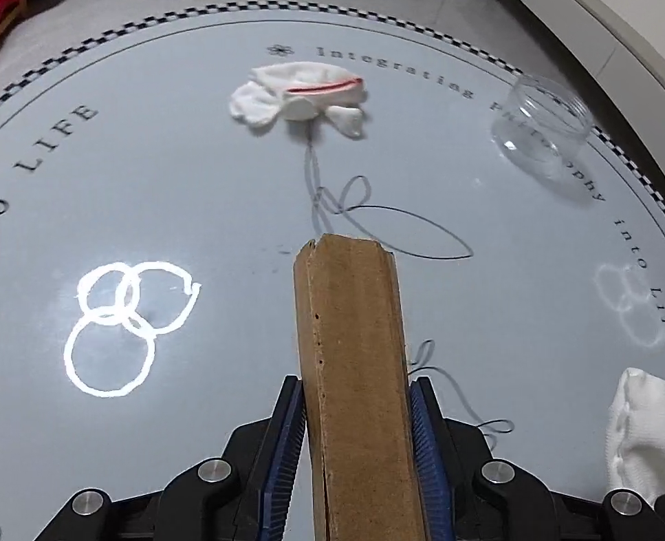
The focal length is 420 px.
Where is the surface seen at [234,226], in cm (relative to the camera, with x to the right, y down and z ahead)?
(-6.1, -2.7, 25.9)

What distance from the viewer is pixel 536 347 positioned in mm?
250

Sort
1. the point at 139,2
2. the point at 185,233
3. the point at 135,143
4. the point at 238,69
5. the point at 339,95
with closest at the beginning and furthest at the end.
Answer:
the point at 185,233, the point at 135,143, the point at 339,95, the point at 238,69, the point at 139,2

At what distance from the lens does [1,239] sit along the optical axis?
22.3 centimetres

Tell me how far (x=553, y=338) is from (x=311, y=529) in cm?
19.7

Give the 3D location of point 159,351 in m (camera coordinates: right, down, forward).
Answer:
(-0.092, 0.041, 0.208)

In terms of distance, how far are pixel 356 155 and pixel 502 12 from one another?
2233mm

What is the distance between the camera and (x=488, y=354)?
0.793ft

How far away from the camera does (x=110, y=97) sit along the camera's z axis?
31.0 cm

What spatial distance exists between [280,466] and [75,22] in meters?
1.742

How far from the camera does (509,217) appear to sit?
0.311 metres

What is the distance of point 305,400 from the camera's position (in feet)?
0.337

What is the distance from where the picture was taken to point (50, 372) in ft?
0.619

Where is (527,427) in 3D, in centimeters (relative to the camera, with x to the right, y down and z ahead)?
(11.4, 9.2, 22.0)

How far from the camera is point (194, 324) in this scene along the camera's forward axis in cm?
22.1

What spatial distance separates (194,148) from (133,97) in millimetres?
95

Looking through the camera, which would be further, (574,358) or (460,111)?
(460,111)

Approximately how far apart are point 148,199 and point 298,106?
0.130 metres

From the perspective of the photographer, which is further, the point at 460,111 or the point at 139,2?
the point at 139,2

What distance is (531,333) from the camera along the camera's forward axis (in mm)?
256

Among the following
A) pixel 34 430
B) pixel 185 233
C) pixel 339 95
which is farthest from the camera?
pixel 339 95

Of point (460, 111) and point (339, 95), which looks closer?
point (339, 95)

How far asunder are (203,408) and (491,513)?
0.166 metres
